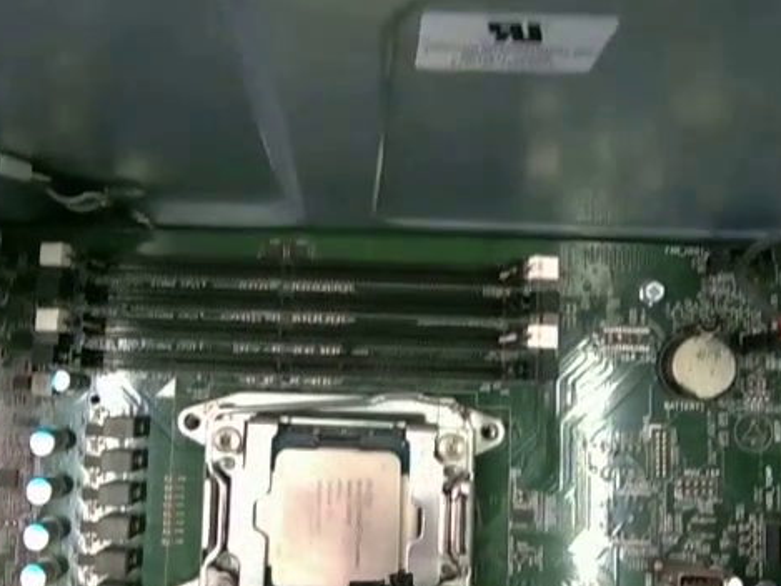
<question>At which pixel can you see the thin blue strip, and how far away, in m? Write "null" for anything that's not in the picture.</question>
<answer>null</answer>
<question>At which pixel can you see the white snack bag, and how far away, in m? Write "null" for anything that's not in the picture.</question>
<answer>null</answer>
